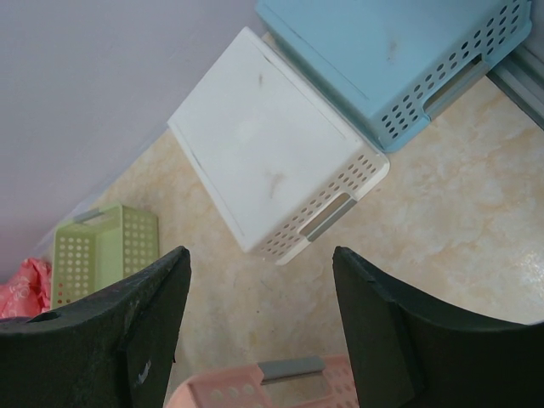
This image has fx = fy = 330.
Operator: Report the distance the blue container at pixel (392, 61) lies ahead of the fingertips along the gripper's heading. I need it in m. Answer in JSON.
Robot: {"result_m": 0.260}
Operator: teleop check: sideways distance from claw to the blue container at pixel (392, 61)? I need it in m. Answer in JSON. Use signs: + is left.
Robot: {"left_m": -0.131}
